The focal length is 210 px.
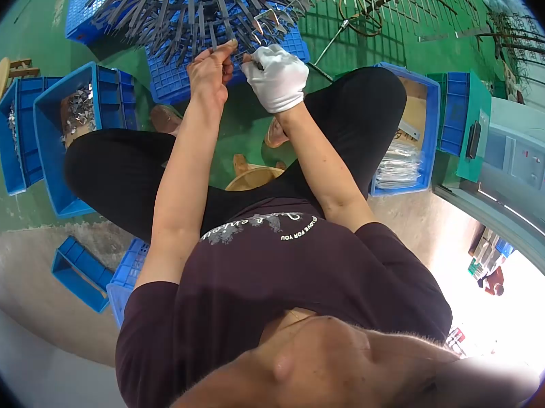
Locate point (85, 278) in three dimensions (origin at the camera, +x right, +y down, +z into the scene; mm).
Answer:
(-1034, 424, 758)

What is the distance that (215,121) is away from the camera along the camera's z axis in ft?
0.953

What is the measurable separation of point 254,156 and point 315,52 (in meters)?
0.476

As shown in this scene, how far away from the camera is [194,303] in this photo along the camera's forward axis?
17.7 cm

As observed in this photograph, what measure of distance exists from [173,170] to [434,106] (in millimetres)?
803

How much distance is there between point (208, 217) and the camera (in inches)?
15.22

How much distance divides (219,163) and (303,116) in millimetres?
492

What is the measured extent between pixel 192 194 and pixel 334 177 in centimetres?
23.0

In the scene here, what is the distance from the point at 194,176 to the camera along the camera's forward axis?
29.5 centimetres

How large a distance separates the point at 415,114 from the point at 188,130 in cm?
78.1

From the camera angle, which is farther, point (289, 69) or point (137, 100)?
point (137, 100)

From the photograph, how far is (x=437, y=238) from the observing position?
53.61 inches

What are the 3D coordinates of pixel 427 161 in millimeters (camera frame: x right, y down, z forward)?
(567, -154, 601)

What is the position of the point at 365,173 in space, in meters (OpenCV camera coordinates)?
(0.198, -0.064, 0.411)

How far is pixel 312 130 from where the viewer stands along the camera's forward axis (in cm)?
33.4

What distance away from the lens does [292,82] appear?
279mm

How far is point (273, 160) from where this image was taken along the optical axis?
780 millimetres

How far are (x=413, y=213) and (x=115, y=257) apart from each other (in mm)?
1731

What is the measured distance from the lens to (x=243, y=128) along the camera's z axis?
0.707 metres
